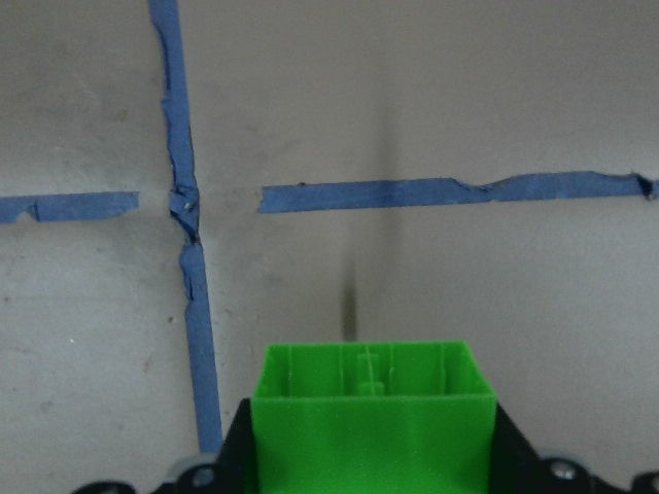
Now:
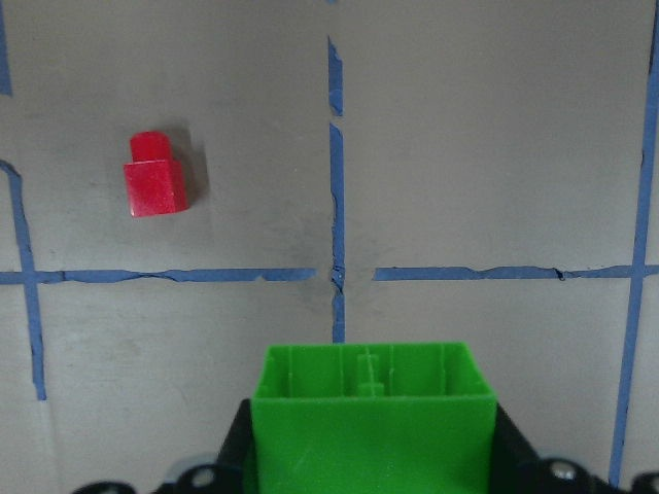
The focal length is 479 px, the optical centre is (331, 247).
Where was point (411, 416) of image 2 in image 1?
moved
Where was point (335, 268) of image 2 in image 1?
[177, 189]
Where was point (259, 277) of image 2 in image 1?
[22, 214]
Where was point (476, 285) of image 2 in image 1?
[473, 216]
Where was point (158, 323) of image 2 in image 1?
out of view
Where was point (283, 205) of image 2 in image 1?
[52, 54]
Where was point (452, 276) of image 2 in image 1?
[423, 198]
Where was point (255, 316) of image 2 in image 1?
[26, 296]
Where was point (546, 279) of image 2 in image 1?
[617, 198]
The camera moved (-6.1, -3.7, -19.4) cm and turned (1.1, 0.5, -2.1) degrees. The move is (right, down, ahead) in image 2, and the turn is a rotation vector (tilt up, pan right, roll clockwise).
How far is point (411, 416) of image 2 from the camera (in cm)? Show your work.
Same point in image 1: it moved, so can't triangulate
Depth by eye ~ 12.1 cm
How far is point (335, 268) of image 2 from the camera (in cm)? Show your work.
Same point in image 1: (177, 189)
Lens distortion: small
Corrected for the turn = (177, 189) rotated by (-1.1, -0.5, 2.1) degrees = (175, 192)
Disparity in x = 175 - 335 = -160 px
Pixels from centre = 175 - 331 = -156 px
Depth = (focal length * move right - pixels from centre * move ahead) / disparity = (479 * (-6.1) - (-156) * (-19.4)) / (-160) = (-2921.9 - 3026.4) / (-160) = -5948.3 / (-160) = 37.2 cm
